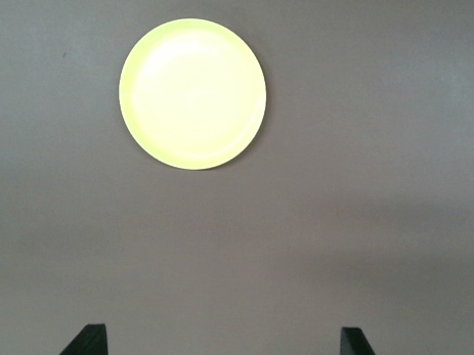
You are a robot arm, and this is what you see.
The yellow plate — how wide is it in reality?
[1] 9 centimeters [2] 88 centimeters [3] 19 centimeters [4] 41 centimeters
3

